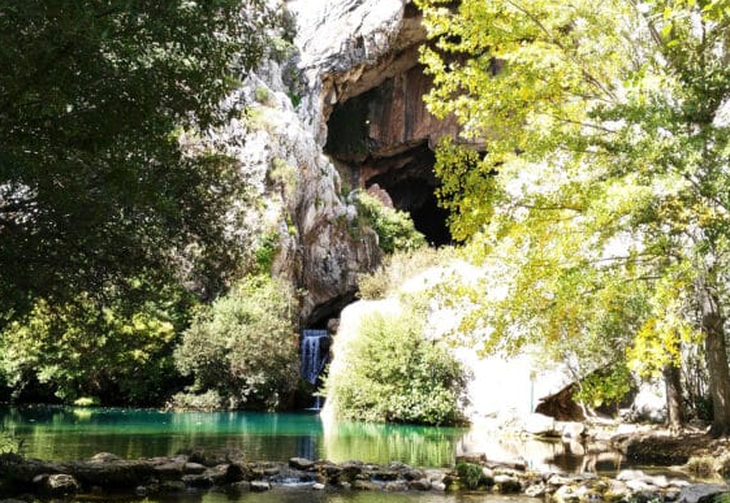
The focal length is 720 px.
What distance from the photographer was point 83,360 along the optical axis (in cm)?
947

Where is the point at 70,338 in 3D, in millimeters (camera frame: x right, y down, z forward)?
(-3764, 1115, 9133)

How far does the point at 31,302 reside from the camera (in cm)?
672

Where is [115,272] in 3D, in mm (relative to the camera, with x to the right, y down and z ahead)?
(-2347, 195, 6695)

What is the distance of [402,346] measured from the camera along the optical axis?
23.1 metres

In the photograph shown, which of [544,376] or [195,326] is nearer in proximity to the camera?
[544,376]

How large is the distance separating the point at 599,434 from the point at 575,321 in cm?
635

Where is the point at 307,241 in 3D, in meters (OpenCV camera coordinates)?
(-2.66, -0.49, 33.31)

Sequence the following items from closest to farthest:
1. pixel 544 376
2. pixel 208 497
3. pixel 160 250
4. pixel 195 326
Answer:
pixel 160 250, pixel 208 497, pixel 544 376, pixel 195 326

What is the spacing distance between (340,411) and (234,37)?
62.6 ft

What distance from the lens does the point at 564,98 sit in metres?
11.3

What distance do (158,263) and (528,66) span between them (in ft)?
20.9

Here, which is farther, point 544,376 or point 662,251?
point 544,376

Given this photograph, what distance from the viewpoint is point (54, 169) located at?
539 centimetres

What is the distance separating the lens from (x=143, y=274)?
7297 millimetres

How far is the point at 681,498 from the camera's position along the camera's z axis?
8731 millimetres

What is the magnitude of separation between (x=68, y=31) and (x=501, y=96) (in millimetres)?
6994

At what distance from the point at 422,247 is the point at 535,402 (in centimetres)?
1645

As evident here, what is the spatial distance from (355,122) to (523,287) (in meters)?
32.0

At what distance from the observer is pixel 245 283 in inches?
1138

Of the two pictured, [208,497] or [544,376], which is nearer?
[208,497]

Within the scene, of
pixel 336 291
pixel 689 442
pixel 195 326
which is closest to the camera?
pixel 689 442

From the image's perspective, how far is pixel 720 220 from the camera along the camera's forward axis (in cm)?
779
